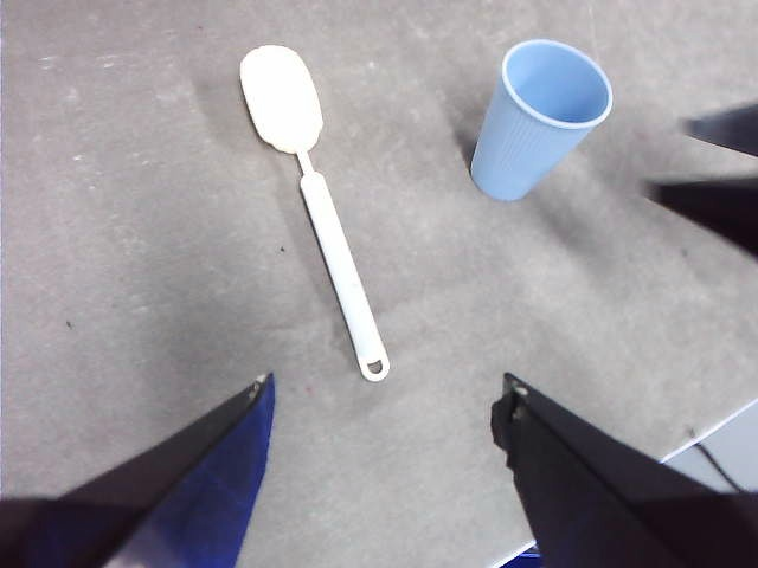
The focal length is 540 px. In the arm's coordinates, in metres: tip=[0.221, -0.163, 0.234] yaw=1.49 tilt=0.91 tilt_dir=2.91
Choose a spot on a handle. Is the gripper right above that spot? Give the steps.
Handle: pixel (367, 342)
Going straight down, the gripper lands at: (319, 519)
Offset right in the picture ~ 0.025 m
Offset up in the picture ~ 0.110 m
Picture right, in the arm's axes = (cos(yaw), sin(yaw)) = (cos(1.49), sin(1.49)) = (0.081, 0.997)
Picture up, in the arm's axes = (-sin(yaw), cos(yaw)) = (-0.997, 0.081)
Move = offset right * picture right + offset up * picture up = 0.025 * (0.081, 0.997) + 0.110 * (-0.997, 0.081) = (-0.108, 0.034) m
Target = tip + move = (0.221, -0.163) + (-0.108, 0.034) = (0.113, -0.129) m
Distance to move = sqrt((-0.108)**2 + 0.034**2) = 0.113 m
Lined up (within 0.02 m)? 0.113 >= 0.02, so no
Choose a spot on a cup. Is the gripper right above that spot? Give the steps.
Cup: pixel (553, 95)
Going straight down, the gripper lands at: (319, 519)
Offset right in the picture ~ 0.156 m
Offset up in the picture ~ 0.296 m
Picture right, in the arm's axes = (cos(yaw), sin(yaw)) = (cos(1.49), sin(1.49)) = (0.081, 0.997)
Picture up, in the arm's axes = (-sin(yaw), cos(yaw)) = (-0.997, 0.081)
Move = offset right * picture right + offset up * picture up = 0.156 * (0.081, 0.997) + 0.296 * (-0.997, 0.081) = (-0.282, 0.180) m
Target = tip + move = (0.221, -0.163) + (-0.282, 0.180) = (-0.061, 0.017) m
Distance to move = sqrt((-0.282)**2 + 0.180**2) = 0.335 m
Lined up (within 0.02 m)? 0.335 >= 0.02, so no
